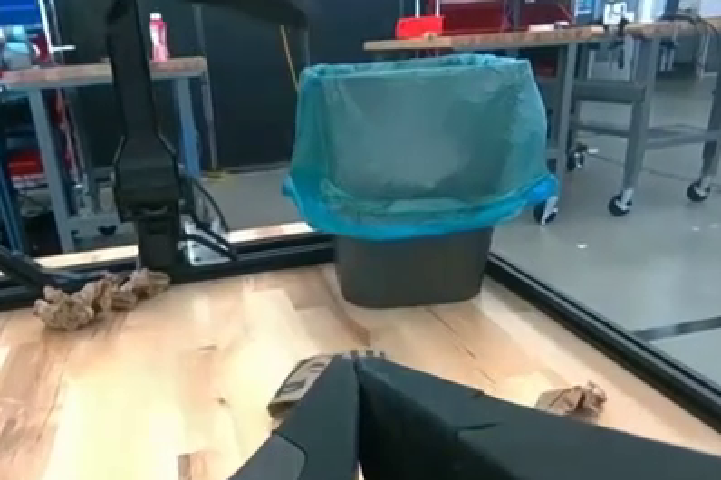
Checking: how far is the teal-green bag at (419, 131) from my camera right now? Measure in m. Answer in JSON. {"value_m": 0.526}
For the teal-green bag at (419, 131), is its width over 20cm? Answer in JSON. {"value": false}
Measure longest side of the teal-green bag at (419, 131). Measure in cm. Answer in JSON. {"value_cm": 23.8}
